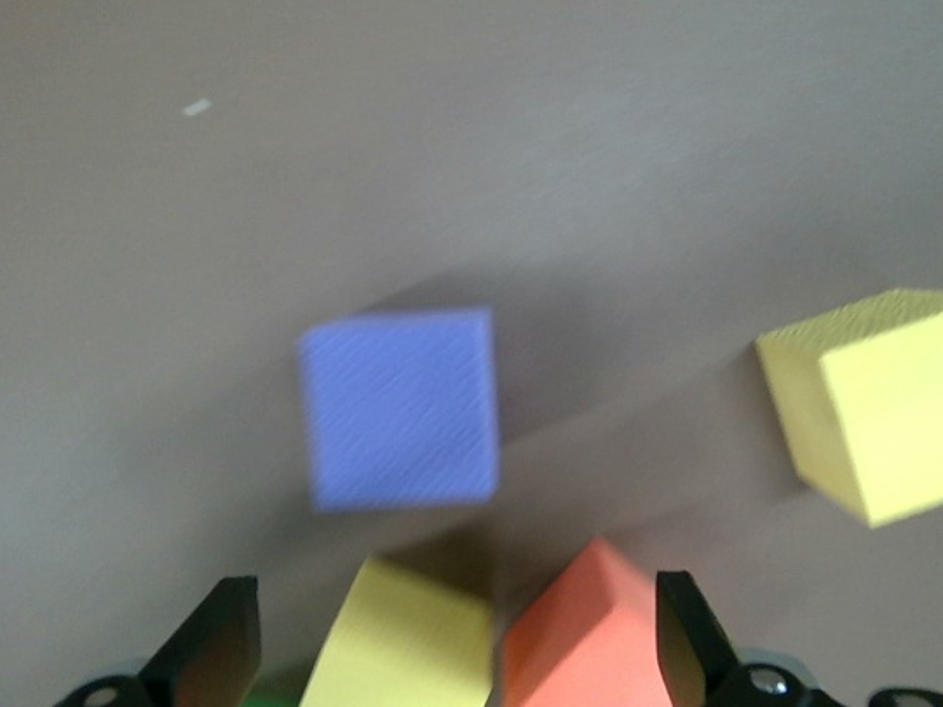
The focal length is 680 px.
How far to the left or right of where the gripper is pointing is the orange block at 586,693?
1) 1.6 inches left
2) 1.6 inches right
2
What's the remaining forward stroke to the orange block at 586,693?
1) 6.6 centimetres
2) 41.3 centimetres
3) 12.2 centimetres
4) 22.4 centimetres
1
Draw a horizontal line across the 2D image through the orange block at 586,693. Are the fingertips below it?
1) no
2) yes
1
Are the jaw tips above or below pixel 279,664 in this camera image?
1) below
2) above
2
